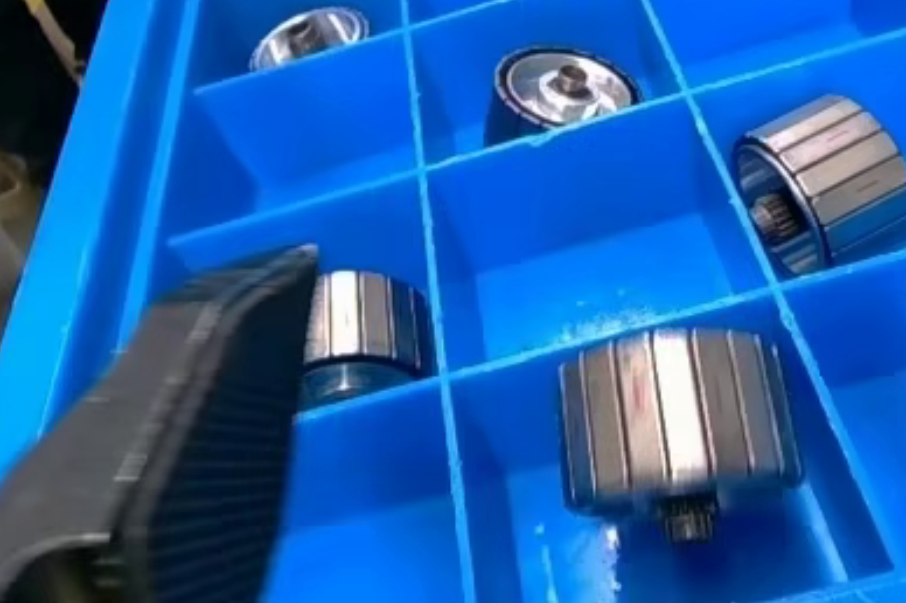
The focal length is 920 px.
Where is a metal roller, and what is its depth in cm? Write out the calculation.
Position in the image: (673, 412)
Edges: (564, 441), (793, 429)
Apparent span = √((793 − 564)² + (441 − 429)²) = 229 px
Actual span ≈ 3.4 cm
Distance from the camera = focal length × actual span / apparent span = 920 × 3.4 / 229 = 13.7 cm
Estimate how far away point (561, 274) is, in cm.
19.6
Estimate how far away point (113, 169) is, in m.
0.18
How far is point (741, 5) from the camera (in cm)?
21.4
